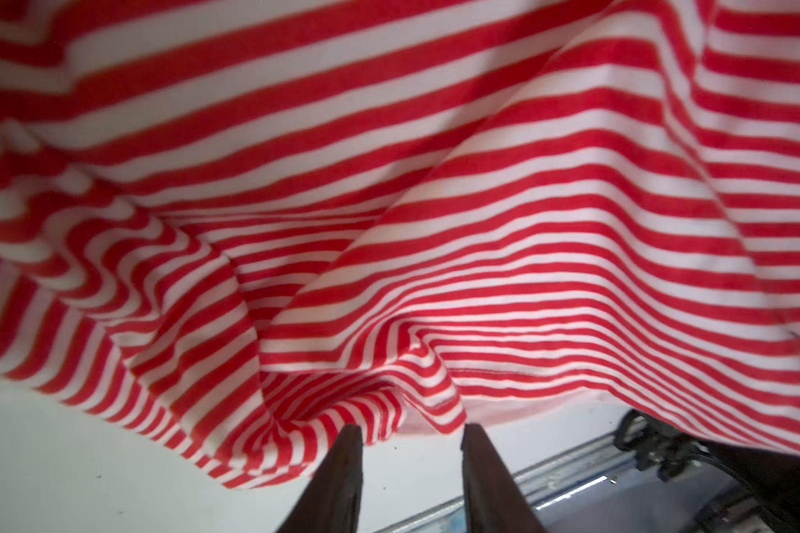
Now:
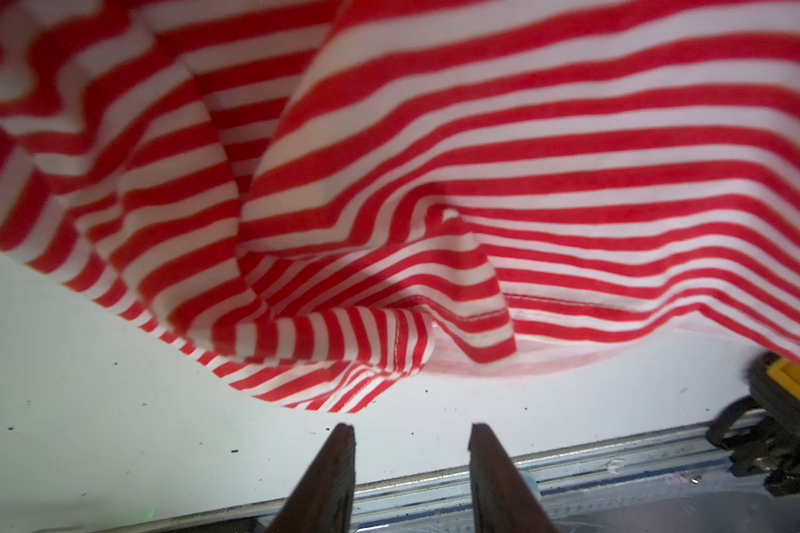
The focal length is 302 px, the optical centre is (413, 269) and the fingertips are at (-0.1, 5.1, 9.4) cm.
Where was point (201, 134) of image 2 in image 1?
[232, 300]
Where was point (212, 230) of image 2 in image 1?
[244, 365]
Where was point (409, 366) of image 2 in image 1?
[389, 433]
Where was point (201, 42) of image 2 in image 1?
[236, 237]
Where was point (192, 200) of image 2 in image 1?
[226, 348]
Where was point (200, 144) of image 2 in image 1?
[232, 307]
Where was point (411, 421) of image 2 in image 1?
[385, 476]
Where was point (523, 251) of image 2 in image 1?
[462, 346]
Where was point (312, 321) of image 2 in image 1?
[314, 427]
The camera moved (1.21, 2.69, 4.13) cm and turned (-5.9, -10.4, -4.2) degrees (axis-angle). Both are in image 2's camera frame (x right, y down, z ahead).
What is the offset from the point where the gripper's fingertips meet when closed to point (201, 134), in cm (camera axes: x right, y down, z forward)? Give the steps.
Match in image 1: (232, 300)
Lens distortion: small, but non-square pixels can throw off triangulation
Depth by eye ≈ 7.9 cm
Right of the camera ≈ -5.6 cm
Down from the camera ≈ -3.3 cm
From the fingertips = (right, down, depth) − fingertips = (-5.6, -3.3, 7.9) − (-0.1, 5.1, 9.4) = (-5.5, -8.4, -1.5) cm
Between the fingers? no
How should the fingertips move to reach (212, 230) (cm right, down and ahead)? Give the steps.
Match in image 1: (244, 365)
Lens distortion: small
With the camera's turn undone = (244, 365) rotated by (5.9, 10.4, 4.2) degrees = (308, 316)
Disparity in x = 308 − 212 = 96 px
Pixels from centre = 308 − 413 = -105 px
Depth = (focal length × move right − pixels from centre × move ahead) ÷ disparity = (302 × 1.21 − (-105) × 4.13) ÷ 96 = (365.42 − (-433.65)) ÷ 96 = 799.07 ÷ 96 = 8.3 cm
Right of the camera = (x − centre x) × depth ÷ focal length = (212 − 413) × 8.3 ÷ 302 = -5.5 cm
Down from the camera = (y − centre y) × depth ÷ focal length = (230 − 269) × 8.3 ÷ 302 = -1.1 cm
From the fingertips = (right, down, depth) − fingertips = (-5.5, -1.1, 8.3) − (-0.1, 5.1, 9.4) = (-5.4, -6.2, -1.1) cm
Between the fingers? no
